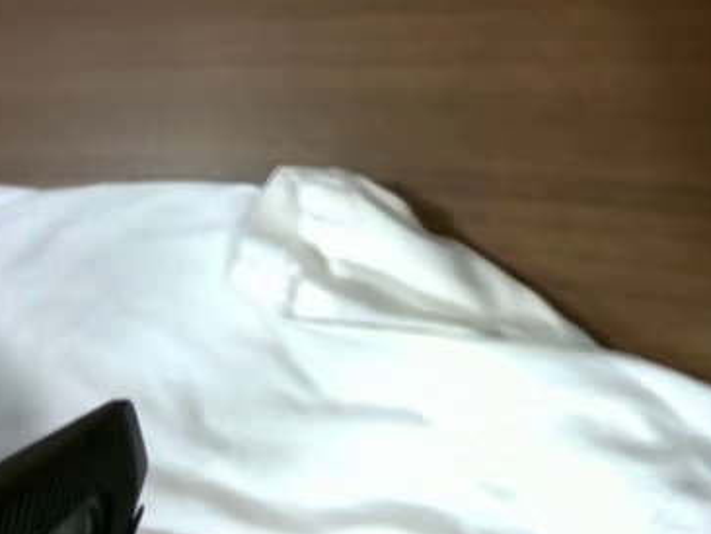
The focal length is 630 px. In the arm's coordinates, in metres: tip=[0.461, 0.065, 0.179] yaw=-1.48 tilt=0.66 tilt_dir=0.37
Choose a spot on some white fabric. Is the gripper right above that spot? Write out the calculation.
White fabric: at (386, 412)
Spot straight below the gripper: (539, 369)
Error right in the image ≈ -0.069 m
Error up in the image ≈ -0.020 m
Image right, in the arm's axes = (cos(yaw), sin(yaw)) = (cos(-1.48), sin(-1.48)) = (0.091, -0.996)
Image up, in the arm's axes = (-sin(yaw), cos(yaw)) = (0.996, 0.091)
Move = error right * image right + error up * image up = -0.069 * (0.091, -0.996) + (-0.020) * (0.996, 0.091) = (-0.026, 0.067) m
New position = tip + move = (0.461, 0.065) + (-0.026, 0.067) = (0.435, 0.132) m
Length of the move = sqrt((-0.026)^2 + 0.067^2) = 0.072 m
Lined up (within 0.02 m)? 0.072 >= 0.02, so no
